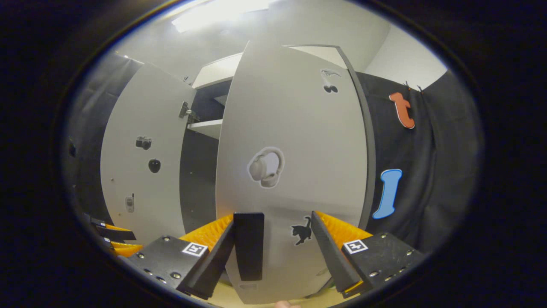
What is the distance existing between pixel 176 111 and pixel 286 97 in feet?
1.298

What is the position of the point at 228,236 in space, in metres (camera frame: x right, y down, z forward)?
(-0.042, 0.082, 0.102)

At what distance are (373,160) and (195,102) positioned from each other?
24.29 inches

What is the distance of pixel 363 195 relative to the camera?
8.46 inches

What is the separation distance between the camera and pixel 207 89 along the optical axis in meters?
0.438

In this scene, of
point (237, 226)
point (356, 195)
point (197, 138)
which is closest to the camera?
point (237, 226)

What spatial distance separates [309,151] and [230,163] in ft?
0.353

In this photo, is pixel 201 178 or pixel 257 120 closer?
pixel 257 120

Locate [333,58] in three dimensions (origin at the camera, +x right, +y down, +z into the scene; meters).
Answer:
(0.176, -0.330, 0.278)

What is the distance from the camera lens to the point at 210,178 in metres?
0.562

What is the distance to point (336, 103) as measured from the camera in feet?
0.718

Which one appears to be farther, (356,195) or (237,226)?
(356,195)

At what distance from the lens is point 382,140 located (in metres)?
0.553

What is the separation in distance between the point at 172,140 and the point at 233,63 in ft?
1.264

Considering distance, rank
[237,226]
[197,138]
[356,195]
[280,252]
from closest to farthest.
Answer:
1. [237,226]
2. [280,252]
3. [356,195]
4. [197,138]

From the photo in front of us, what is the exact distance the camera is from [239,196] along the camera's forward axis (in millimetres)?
153

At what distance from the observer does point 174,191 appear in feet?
1.204

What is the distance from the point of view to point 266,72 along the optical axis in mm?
182

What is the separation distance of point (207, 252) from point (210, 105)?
0.637 metres

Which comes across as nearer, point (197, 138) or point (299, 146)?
point (299, 146)

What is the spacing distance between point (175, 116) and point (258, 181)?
41.5 cm

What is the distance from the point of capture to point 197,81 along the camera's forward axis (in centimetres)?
42.9

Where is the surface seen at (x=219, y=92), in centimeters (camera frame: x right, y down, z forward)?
(-22.8, -30.3, 47.6)
